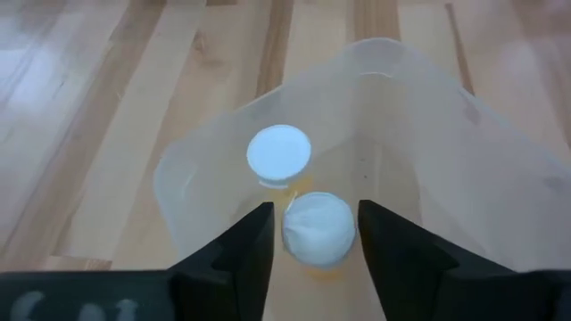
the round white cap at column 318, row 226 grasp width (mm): 25
